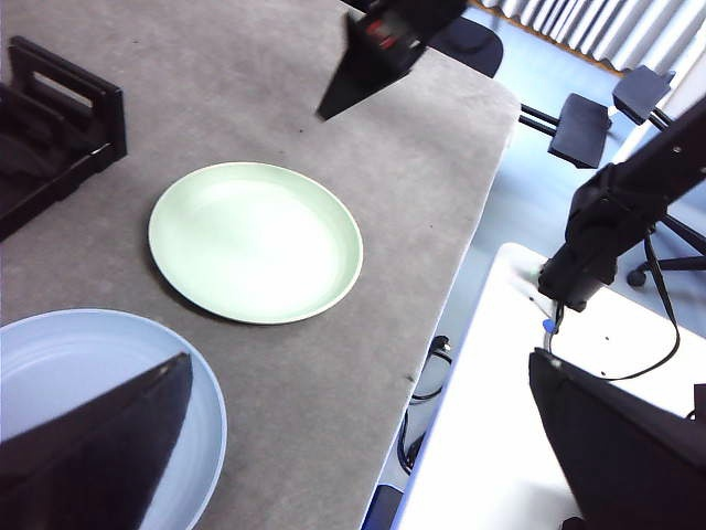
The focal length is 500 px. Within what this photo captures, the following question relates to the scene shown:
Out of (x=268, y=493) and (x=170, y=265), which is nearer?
(x=268, y=493)

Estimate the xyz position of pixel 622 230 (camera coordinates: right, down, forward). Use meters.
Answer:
(0.248, -0.034, 0.478)

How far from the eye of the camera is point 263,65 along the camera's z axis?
2.296ft

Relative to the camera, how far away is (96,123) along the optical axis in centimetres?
48.4

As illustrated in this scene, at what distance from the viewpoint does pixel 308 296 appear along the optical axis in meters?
0.481

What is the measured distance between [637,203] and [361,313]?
0.272m

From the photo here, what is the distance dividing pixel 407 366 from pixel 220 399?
0.174 meters

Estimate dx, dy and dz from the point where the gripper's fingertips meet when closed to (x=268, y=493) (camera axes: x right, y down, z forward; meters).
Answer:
(-0.067, 0.138, 0.233)

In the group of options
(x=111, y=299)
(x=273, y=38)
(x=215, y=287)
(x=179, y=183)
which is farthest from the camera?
(x=273, y=38)

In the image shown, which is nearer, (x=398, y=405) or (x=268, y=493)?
(x=268, y=493)

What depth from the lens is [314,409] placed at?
0.414 m

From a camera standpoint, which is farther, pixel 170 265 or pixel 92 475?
pixel 170 265

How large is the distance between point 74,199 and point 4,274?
97 mm

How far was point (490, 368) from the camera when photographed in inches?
19.54

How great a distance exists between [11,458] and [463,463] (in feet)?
1.317

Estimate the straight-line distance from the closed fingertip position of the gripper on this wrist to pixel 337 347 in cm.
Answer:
32.7

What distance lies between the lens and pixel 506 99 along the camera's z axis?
843mm

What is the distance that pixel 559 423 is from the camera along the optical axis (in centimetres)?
11.6

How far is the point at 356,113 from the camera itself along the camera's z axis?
694 millimetres

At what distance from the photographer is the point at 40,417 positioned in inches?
13.74

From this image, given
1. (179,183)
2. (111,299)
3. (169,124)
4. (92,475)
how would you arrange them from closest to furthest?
(92,475) < (111,299) < (179,183) < (169,124)

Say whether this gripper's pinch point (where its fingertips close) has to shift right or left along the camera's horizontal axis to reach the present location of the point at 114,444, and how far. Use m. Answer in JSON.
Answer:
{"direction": "left", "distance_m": 0.047}

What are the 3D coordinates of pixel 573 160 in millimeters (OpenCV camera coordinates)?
(624, -310, 1483)

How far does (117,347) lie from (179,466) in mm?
104

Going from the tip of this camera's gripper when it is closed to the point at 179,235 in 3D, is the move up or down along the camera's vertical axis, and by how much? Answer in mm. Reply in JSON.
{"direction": "up", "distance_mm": 55}

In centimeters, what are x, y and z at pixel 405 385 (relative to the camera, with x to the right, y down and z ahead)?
(4.0, 10.8, 45.2)

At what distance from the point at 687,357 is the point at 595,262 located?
0.189m
